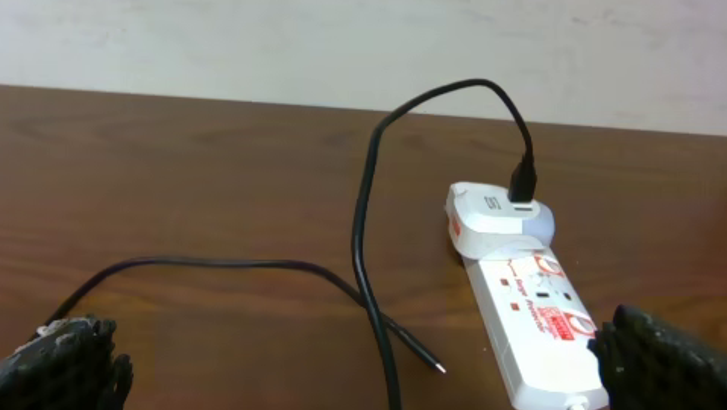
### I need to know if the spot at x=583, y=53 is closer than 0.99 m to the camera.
Yes.

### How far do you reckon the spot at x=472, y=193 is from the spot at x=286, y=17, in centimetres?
31.1 cm.

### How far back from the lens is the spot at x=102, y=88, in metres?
0.572 m.

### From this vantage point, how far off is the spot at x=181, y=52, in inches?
21.7 in.

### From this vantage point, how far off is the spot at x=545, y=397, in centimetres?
26.8 cm.

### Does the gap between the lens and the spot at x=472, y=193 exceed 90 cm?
No.

